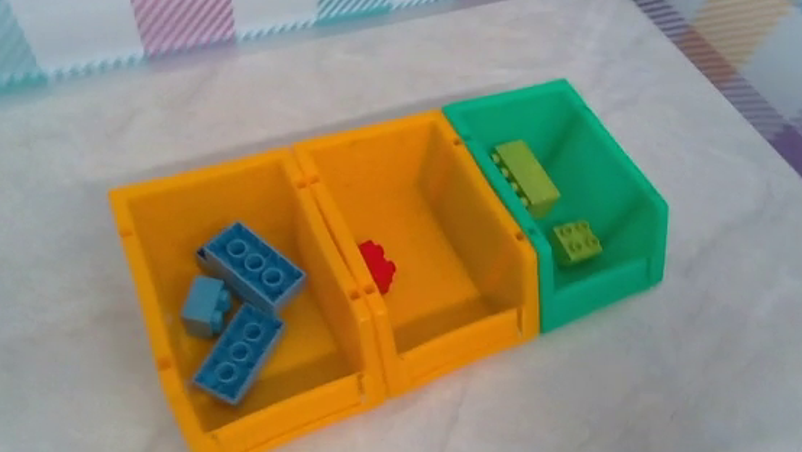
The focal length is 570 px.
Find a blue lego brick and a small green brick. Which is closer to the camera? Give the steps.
Blue lego brick: pixel (241, 352), depth ≈ 37.6 cm
Small green brick: pixel (575, 244), depth ≈ 46.2 cm
Depths: 37.6 < 46.2
Closer to the camera: blue lego brick
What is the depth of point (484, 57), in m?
0.590
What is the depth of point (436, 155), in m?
0.437
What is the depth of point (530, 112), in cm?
46.8
